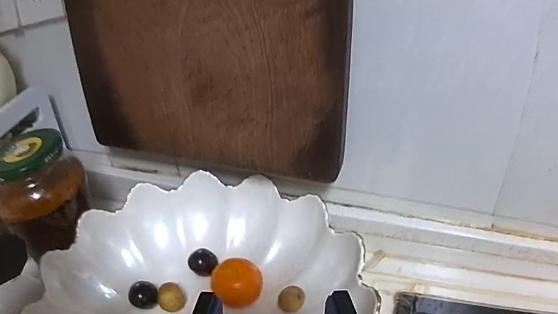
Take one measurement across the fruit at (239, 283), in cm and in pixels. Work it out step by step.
True size ≈ 4.3 cm
Edge pixels: (219, 263), (255, 299)
Apparent size = √((255 − 219)² + (299 − 263)²) = 51 px
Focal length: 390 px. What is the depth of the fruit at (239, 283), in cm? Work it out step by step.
Distance from the camera = focal length × true size / apparent size = 390 × 4.3 / 51 = 32.9 cm
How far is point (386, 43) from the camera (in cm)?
26.6
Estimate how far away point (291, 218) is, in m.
0.360
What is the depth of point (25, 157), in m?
0.295
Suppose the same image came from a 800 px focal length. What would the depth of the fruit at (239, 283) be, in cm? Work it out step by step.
Distance from the camera = focal length × true size / apparent size = 800 × 4.3 / 51 = 67.5 cm
